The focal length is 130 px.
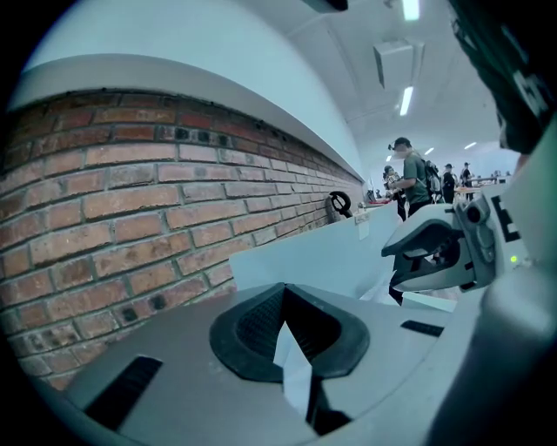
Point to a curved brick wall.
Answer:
(130,209)

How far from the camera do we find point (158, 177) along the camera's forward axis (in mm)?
234

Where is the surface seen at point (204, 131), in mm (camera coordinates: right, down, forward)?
(-222, -275, 320)

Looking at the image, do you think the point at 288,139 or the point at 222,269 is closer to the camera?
the point at 222,269

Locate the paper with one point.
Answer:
[297, 370]

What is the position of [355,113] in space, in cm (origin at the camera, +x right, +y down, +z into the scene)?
(166.9, -236.0, 213.3)

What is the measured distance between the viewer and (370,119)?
92.58 inches

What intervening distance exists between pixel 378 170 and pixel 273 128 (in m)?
4.103

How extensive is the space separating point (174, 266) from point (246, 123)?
54.4 centimetres

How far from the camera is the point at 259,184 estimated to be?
1.566 feet

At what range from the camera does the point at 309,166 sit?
812 millimetres

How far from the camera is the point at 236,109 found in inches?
13.98

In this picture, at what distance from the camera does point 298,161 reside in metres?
0.706

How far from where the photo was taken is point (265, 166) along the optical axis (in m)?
0.510

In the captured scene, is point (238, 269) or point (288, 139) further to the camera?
point (288, 139)

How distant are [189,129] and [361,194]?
3.615 metres

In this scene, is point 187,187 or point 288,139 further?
point 288,139

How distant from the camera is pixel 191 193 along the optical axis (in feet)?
0.972

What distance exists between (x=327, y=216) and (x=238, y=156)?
2.476 feet
